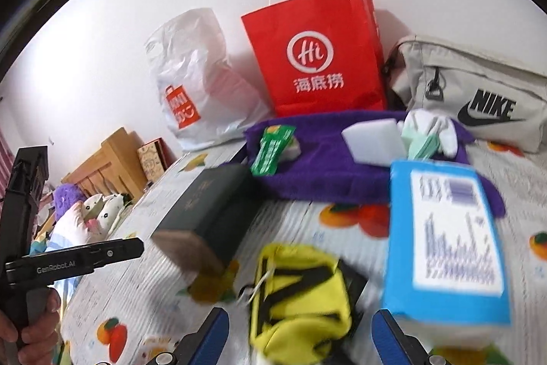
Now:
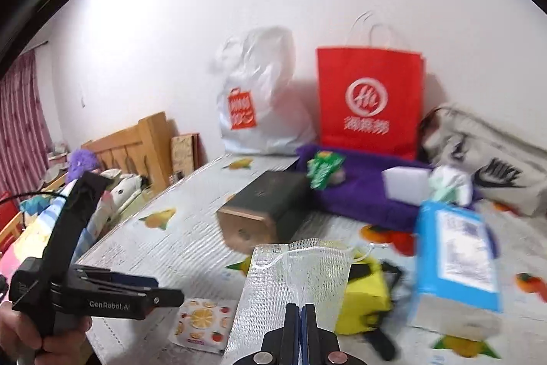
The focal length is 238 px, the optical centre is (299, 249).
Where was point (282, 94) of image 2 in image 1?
[216, 77]
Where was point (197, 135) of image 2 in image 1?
[160, 140]
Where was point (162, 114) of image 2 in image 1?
[122, 129]
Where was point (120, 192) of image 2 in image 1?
[105, 216]
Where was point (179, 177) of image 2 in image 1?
[148, 189]
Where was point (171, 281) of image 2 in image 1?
[132, 319]
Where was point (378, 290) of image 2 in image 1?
[336, 302]
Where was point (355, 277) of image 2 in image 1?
[308, 287]
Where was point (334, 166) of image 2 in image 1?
[284, 141]
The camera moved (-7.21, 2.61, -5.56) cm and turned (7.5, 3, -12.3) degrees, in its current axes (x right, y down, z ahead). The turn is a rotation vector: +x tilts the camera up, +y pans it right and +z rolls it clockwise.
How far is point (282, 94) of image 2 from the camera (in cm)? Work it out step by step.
In image 1: (216, 77)
Lens distortion: too large to triangulate
Depth ≈ 44.3 cm
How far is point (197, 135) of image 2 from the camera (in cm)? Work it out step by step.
In image 1: (160, 140)
Lens distortion: too large to triangulate
Depth ≈ 80.9 cm
